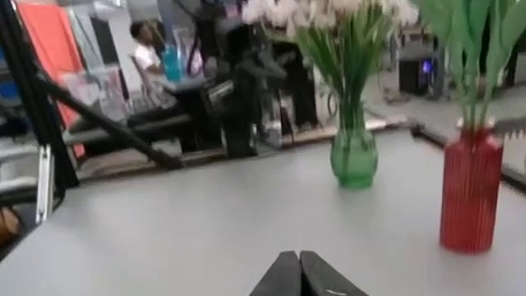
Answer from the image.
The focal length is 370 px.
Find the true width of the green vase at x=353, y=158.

Roughly 6.5 centimeters

